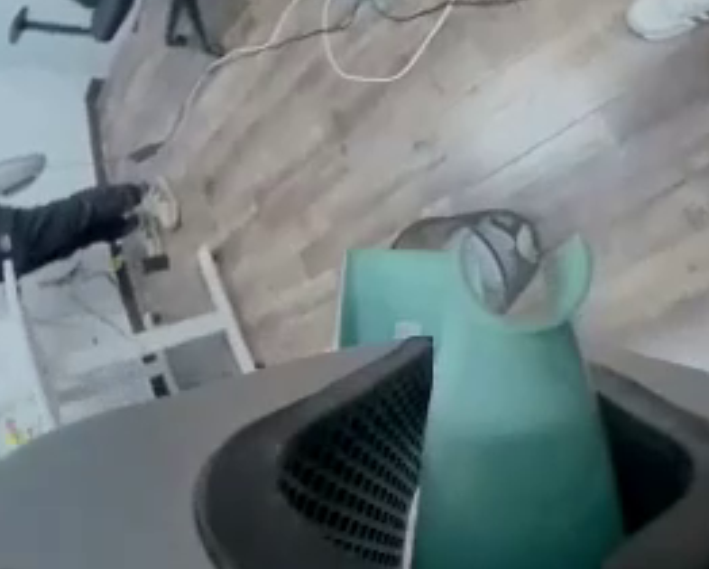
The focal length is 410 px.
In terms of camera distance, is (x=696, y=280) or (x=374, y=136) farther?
(x=374, y=136)

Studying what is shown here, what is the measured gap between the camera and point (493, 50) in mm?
764

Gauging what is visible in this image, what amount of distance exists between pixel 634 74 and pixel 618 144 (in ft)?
0.492

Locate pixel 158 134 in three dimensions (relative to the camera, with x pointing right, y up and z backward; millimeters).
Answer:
(-1023, 688, -1988)

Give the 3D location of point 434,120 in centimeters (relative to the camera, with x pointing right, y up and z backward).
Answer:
(18.2, 38.8, -91.6)

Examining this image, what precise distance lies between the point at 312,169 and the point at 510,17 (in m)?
0.741

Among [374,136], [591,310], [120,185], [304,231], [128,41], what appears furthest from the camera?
[128,41]

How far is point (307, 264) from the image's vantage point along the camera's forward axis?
4.491 feet

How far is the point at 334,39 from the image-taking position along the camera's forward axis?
1.064 meters

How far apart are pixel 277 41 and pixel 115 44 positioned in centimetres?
179.4

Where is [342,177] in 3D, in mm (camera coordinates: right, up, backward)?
(-42, 300, -1169)

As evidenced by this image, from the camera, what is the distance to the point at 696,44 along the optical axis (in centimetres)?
49.0

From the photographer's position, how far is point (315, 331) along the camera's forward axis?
1432mm

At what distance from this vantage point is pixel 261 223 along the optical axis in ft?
4.900

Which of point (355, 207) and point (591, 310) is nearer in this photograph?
point (591, 310)

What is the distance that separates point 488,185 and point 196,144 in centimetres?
135.9

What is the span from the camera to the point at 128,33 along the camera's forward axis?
2180 mm

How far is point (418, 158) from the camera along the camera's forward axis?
98.0cm

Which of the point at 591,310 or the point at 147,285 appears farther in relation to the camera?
the point at 147,285

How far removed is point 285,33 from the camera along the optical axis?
120.1cm

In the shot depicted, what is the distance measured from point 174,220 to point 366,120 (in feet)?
4.055

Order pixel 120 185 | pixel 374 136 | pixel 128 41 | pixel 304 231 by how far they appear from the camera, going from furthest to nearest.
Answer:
pixel 128 41, pixel 120 185, pixel 304 231, pixel 374 136

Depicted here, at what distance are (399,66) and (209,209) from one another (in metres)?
1.092
